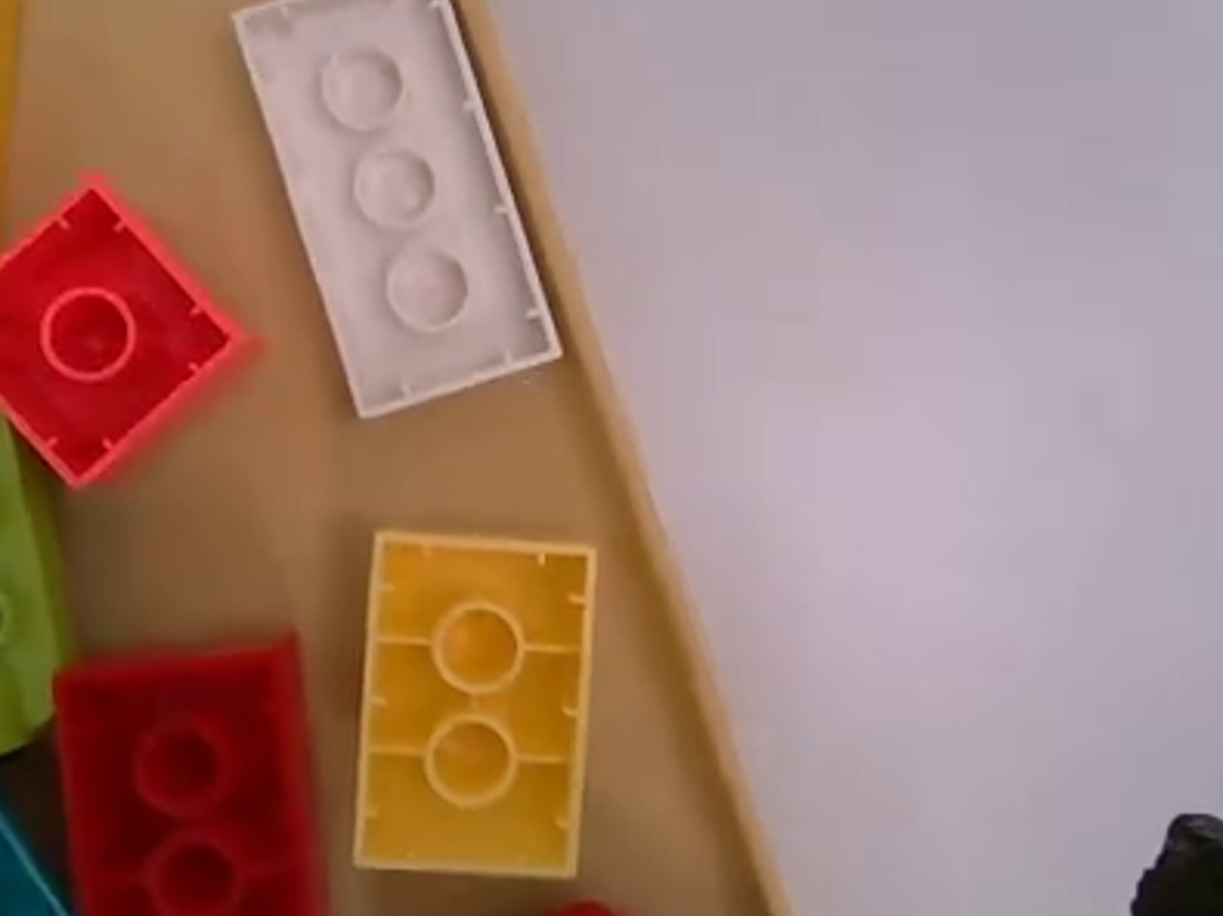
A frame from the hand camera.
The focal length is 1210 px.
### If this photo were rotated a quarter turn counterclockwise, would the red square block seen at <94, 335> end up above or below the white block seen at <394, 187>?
Below

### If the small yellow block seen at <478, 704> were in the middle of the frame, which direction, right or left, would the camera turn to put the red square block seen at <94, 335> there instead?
Left

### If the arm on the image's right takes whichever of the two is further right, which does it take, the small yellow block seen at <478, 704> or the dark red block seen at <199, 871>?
The small yellow block

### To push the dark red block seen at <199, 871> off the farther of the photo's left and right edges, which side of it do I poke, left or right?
Left

